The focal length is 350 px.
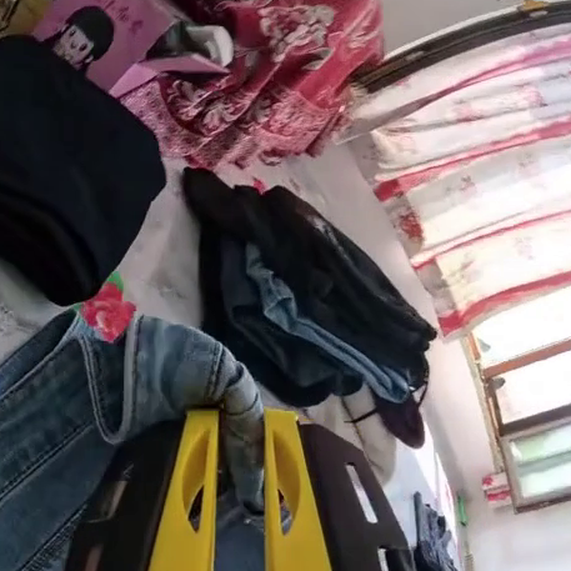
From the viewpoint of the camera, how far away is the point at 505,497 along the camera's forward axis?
1.925m

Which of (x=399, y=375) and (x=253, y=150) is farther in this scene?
(x=253, y=150)

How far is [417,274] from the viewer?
1.652 m

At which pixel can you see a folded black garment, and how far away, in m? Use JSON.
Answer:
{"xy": [8, 153], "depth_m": 0.251}

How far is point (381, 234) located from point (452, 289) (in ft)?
1.408

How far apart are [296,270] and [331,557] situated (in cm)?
37.2

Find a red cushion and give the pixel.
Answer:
(270, 15)

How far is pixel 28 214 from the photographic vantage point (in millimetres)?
224

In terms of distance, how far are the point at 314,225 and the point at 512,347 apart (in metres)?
2.199

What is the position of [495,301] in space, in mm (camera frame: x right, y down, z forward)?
(1031, 12, 1606)

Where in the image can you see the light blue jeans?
(20, 452)

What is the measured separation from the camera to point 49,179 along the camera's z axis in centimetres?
26.8

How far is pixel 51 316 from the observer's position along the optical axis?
0.907 feet

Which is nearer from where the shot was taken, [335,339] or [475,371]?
[335,339]

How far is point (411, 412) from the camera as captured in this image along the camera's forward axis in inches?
24.19

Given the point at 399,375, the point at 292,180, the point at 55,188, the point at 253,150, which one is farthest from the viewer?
the point at 292,180

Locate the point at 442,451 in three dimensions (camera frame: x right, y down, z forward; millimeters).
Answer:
(1079, 1013, 2021)

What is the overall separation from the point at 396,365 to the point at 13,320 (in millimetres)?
506

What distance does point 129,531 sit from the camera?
58mm

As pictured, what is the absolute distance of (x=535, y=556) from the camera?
4.918ft
